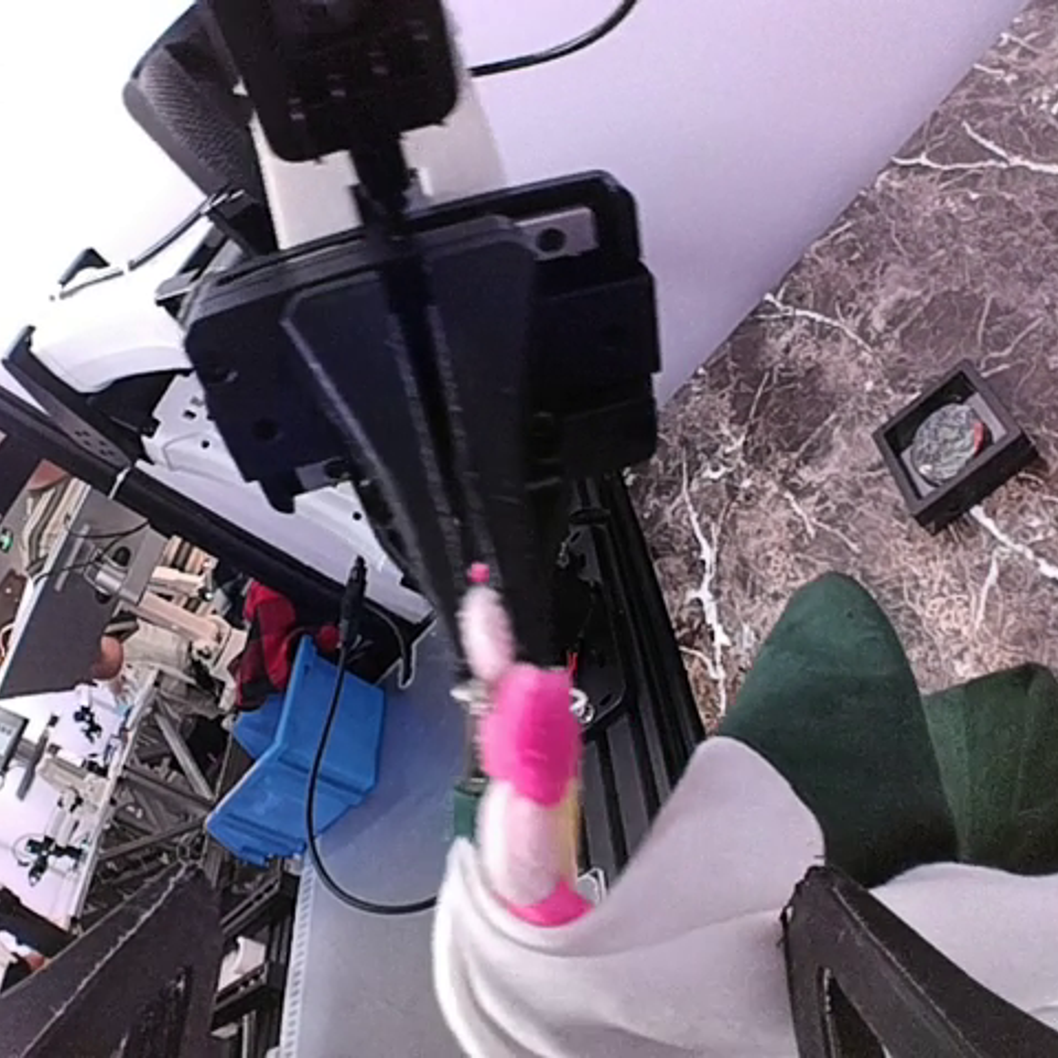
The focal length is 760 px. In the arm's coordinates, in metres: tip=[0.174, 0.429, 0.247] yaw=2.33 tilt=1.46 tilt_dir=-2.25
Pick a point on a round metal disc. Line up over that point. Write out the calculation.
Round metal disc: pixel (948, 439)
Going straight down, the gripper lands at: (553, 929)
Error right in the image ≈ 0.100 m
Error up in the image ≈ 0.249 m
Image right, in the arm's axes = (cos(yaw), sin(yaw)) = (cos(2.33), sin(2.33)) = (-0.688, 0.725)
Image up, in the arm's axes = (-sin(yaw), cos(yaw)) = (-0.725, -0.688)
Move = error right * image right + error up * image up = 0.100 * (-0.688, 0.725) + 0.249 * (-0.725, -0.688) = (-0.249, -0.099) m
New position = tip + move = (0.174, 0.429) + (-0.249, -0.099) = (-0.075, 0.330) m
Length of the move = sqrt((-0.249)^2 + (-0.099)^2) = 0.268 m
Lined up before the move (within 0.02 m)? 0.268 >= 0.02, so no
